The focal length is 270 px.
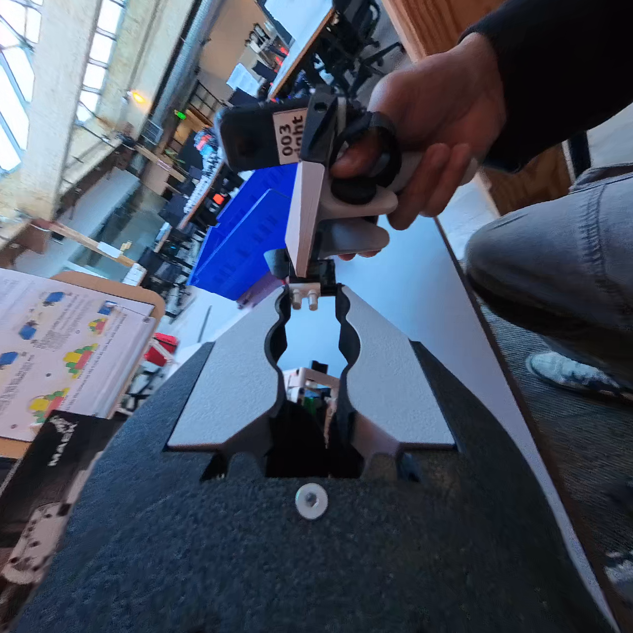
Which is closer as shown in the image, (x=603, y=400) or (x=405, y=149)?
(x=405, y=149)

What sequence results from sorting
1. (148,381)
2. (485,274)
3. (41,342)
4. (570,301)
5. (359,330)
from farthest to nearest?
(148,381) > (41,342) > (485,274) > (570,301) > (359,330)

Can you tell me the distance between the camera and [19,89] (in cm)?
469.5

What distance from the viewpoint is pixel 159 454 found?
61mm

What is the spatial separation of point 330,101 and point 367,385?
16.1 centimetres

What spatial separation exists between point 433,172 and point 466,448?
17.0cm

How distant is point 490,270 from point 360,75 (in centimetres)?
337.2

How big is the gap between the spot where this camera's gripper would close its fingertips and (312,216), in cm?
4.0

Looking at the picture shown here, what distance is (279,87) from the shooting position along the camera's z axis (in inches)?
88.43

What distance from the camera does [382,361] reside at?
8.7 centimetres

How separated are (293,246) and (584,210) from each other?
345 mm

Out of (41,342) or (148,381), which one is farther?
(148,381)

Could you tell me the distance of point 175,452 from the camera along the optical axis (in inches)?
2.43

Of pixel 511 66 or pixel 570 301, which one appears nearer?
pixel 511 66

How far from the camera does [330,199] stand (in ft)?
0.49

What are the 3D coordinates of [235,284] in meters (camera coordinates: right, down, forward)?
(-0.170, -0.068, 0.556)

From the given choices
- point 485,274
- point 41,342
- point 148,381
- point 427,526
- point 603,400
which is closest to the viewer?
point 427,526

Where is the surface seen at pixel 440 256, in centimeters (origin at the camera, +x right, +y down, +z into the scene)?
(11.3, -5.4, 24.2)

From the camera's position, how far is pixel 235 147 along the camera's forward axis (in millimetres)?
218

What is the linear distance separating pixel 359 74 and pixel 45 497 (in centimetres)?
369.8

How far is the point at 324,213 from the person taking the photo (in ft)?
0.48

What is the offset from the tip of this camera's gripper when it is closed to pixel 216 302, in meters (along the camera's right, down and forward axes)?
(-0.267, -0.024, 0.557)

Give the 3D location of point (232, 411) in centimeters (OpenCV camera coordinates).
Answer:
(-2.2, 2.5, 7.1)

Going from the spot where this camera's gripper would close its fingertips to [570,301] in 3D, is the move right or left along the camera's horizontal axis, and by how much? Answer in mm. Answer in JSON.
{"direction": "right", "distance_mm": 298}

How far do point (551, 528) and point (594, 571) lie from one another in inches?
4.59

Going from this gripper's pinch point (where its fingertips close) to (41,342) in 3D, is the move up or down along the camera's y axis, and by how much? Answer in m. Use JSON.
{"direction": "down", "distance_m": 0.063}

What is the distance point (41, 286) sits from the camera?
1.760 ft
